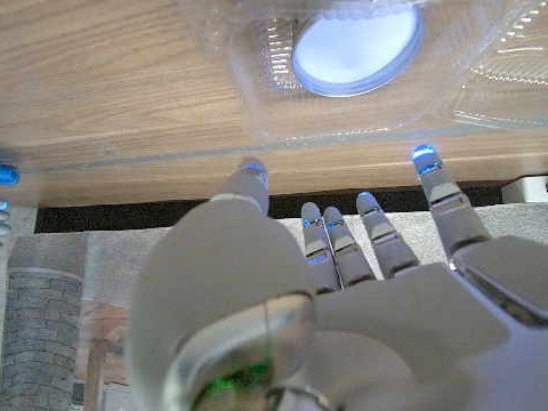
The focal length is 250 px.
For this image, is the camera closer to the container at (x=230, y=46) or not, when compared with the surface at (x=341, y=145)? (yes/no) Yes
